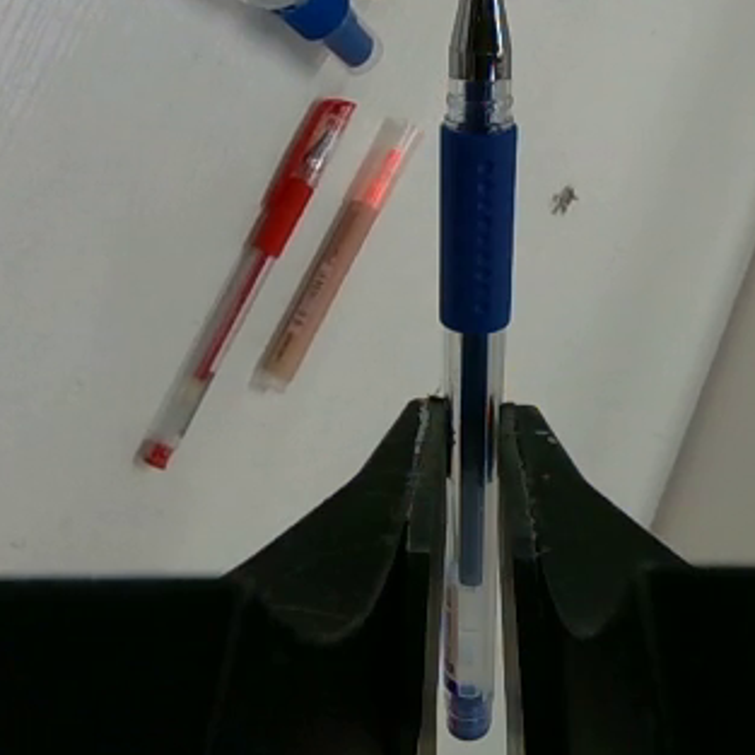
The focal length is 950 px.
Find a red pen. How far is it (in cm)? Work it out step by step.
Pixel: (319, 136)
Endpoints: (149, 465), (337, 100)
Apparent size = √((337 - 149)² + (465 - 100)²) = 411 px
True size ≈ 14.6 cm
Distance = focal length · true size / apparent size = 950 · 14.6 / 411 = 33.7 cm
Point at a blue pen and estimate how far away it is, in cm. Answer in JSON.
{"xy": [481, 131], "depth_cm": 12.3}
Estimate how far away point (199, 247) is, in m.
0.325
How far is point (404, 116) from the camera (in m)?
0.387
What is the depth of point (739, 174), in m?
0.660
